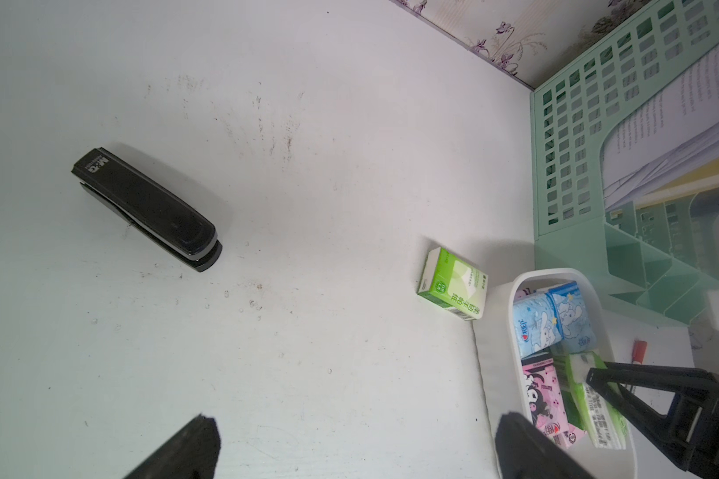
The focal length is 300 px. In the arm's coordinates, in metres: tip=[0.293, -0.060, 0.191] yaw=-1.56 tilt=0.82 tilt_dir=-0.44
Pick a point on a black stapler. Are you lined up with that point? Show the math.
Black stapler: pixel (146, 204)
Going straight down, the gripper lands at: (270, 373)
Gap right in the image: about -0.099 m
Gap up in the image: about 0.113 m
Image right, in the arm's axes = (cos(yaw), sin(yaw)) = (cos(-1.56), sin(-1.56)) = (0.011, -1.000)
Image up, in the arm's axes = (-sin(yaw), cos(yaw)) = (1.000, 0.011)
Move = gap right * image right + gap up * image up = -0.099 * (0.011, -1.000) + 0.113 * (1.000, 0.011) = (0.112, 0.100) m
Target = tip + move = (0.293, -0.060) + (0.112, 0.100) = (0.405, 0.040) m
Length of the move = sqrt(0.112^2 + 0.100^2) = 0.150 m
Lined up (within 0.02 m)? 0.150 >= 0.02, so no
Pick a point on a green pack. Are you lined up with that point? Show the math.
Green pack: pixel (454, 285)
Going straight down, the gripper lands at: (270, 373)
Gap right in the image: about 0.186 m
Gap up in the image: about 0.080 m
Image right, in the arm's axes = (cos(yaw), sin(yaw)) = (cos(-1.56), sin(-1.56)) = (0.011, -1.000)
Image up, in the arm's axes = (-sin(yaw), cos(yaw)) = (1.000, 0.011)
Move = gap right * image right + gap up * image up = 0.186 * (0.011, -1.000) + 0.080 * (1.000, 0.011) = (0.082, -0.185) m
Target = tip + move = (0.293, -0.060) + (0.082, -0.185) = (0.375, -0.245) m
Length of the move = sqrt(0.082^2 + (-0.185)^2) = 0.202 m
Lined up (within 0.02 m)? 0.202 >= 0.02, so no
